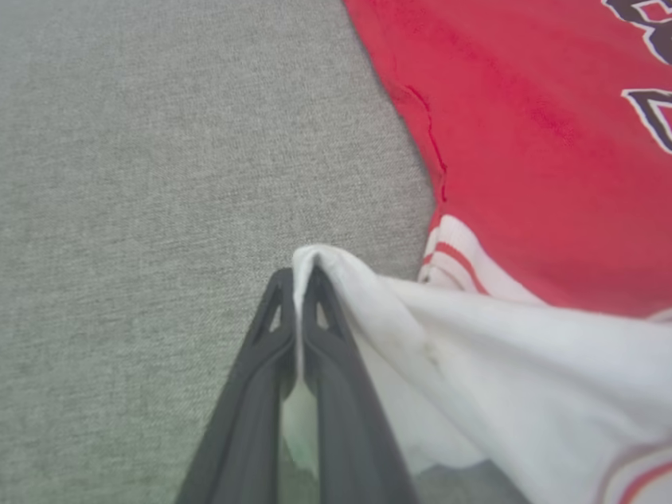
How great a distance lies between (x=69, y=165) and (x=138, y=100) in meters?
0.044

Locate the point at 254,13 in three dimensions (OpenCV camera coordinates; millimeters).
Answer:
(-45, -133, 212)

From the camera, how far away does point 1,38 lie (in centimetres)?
21.4

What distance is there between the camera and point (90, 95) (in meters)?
0.177

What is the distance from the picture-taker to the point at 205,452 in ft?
0.188

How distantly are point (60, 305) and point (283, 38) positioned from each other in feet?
0.526

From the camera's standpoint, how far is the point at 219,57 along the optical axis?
0.189 metres

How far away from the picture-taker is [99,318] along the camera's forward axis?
122mm

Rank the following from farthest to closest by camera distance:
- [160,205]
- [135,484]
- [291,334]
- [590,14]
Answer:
[590,14], [160,205], [135,484], [291,334]

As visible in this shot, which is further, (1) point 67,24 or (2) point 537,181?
(1) point 67,24

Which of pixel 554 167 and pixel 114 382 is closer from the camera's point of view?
pixel 114 382

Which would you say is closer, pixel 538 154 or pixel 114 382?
pixel 114 382

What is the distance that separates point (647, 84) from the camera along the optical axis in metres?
0.173

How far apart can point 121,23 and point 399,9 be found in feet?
0.517

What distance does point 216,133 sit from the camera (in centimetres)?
16.2

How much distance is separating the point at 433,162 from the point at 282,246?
0.066 metres

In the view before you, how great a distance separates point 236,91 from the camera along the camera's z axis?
0.175 meters

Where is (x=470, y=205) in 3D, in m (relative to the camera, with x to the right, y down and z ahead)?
(0.048, -0.017, 0.141)

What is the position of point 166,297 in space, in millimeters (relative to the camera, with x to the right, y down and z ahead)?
(-56, 15, 126)

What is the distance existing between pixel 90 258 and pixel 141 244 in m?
0.018

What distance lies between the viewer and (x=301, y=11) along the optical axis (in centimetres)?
21.0

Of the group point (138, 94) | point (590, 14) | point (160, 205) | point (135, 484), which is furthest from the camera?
point (590, 14)

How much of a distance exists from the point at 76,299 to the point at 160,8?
0.188 meters
